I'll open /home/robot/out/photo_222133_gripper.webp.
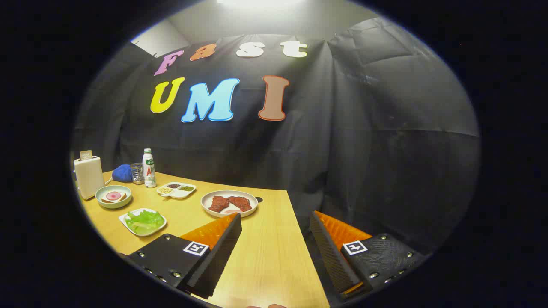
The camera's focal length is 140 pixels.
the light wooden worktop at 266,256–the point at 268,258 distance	0.4 inches
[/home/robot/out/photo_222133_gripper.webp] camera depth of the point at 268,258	9.1 inches
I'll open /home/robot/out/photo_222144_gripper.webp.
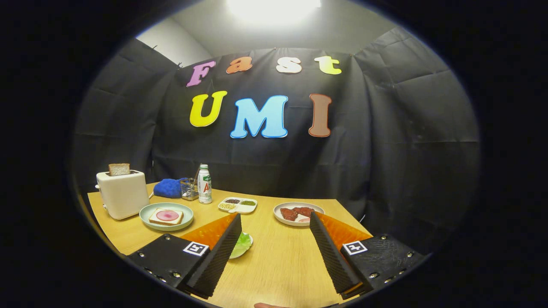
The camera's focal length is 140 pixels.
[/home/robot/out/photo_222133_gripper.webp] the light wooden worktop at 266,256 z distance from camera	9.3 inches
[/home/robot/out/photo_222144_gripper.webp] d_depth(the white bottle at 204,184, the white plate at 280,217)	4.2 inches
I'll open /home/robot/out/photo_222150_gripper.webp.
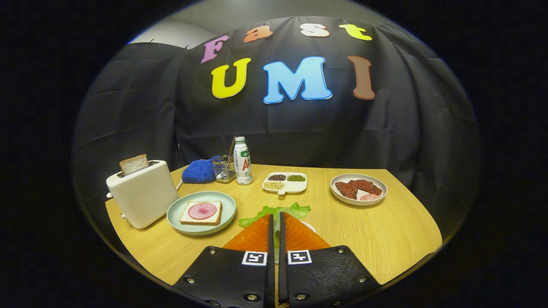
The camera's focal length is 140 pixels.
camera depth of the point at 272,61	24.4 inches
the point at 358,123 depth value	23.8 inches
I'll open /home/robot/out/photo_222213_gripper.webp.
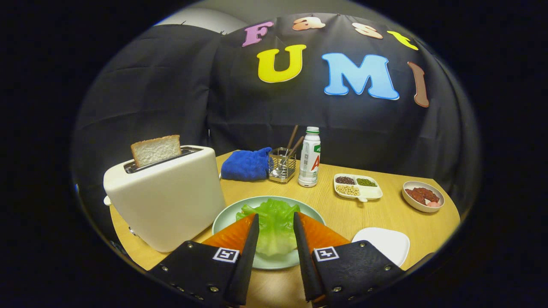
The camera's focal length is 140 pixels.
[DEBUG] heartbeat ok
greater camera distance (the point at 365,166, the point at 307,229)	the point at 365,166
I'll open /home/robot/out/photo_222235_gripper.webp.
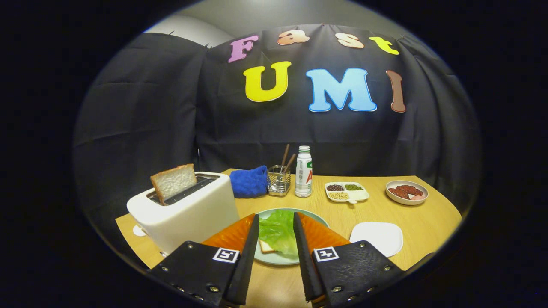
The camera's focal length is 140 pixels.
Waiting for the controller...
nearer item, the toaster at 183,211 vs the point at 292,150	the toaster at 183,211
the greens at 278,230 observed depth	10.8 inches
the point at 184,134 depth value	34.4 inches
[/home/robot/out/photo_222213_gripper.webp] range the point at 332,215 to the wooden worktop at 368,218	3.7 inches
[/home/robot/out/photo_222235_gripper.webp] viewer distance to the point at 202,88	34.4 inches
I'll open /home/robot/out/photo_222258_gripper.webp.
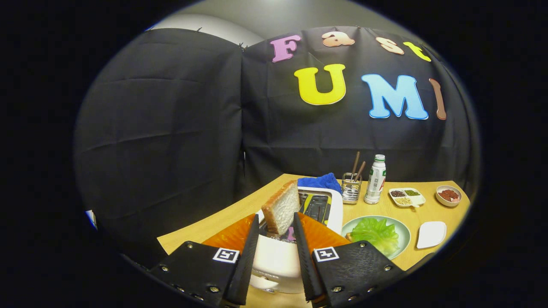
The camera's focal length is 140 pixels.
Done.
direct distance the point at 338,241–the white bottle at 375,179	17.1 inches
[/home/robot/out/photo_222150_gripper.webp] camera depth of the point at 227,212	13.2 inches
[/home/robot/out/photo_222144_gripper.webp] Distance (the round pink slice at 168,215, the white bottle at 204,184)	10.1 inches
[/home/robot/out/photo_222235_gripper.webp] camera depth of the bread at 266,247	8.9 inches
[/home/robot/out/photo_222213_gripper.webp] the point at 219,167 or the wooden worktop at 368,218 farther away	the point at 219,167
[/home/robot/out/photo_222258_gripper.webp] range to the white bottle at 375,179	15.7 inches
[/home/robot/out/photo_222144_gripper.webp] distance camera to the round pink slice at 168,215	12.7 inches
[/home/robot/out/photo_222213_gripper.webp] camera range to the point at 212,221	9.1 inches
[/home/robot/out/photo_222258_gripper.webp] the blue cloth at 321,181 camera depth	20.5 inches
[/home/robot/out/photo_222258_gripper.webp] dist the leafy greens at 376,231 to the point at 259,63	51.3 inches
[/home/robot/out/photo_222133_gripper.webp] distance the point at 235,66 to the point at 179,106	18.2 inches
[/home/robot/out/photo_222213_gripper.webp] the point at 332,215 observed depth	11.4 inches
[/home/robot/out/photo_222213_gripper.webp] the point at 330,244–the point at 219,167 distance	22.3 inches
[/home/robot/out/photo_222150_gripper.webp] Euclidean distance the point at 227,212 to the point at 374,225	15.0 inches
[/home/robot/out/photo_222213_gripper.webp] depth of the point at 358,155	22.9 inches
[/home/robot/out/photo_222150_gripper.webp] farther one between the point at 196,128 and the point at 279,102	the point at 196,128
